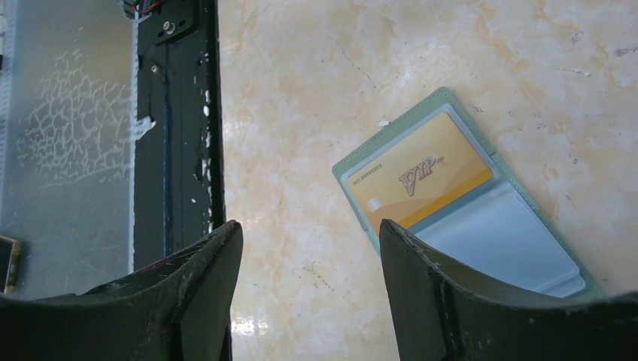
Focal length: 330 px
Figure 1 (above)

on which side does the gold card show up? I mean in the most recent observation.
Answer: right
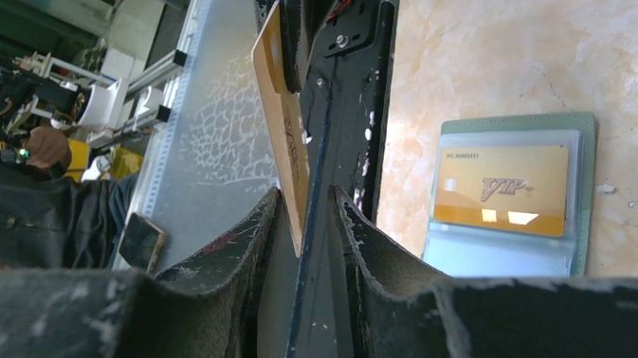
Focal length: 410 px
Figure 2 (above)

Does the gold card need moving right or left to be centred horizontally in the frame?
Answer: left
